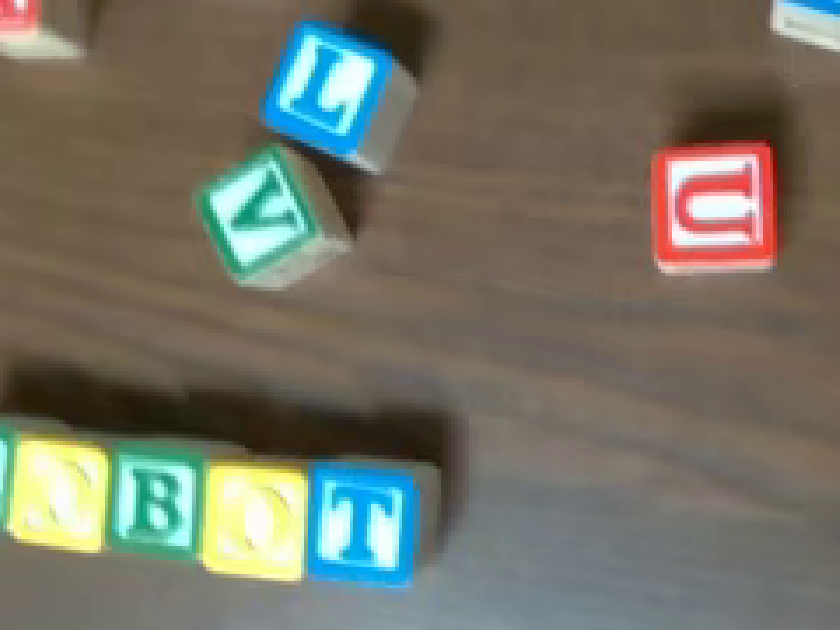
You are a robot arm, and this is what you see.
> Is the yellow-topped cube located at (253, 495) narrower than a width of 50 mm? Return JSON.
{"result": true}
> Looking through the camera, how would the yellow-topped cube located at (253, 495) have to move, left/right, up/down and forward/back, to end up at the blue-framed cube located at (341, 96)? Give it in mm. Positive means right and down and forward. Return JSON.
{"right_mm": 24, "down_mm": -109, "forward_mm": -3}
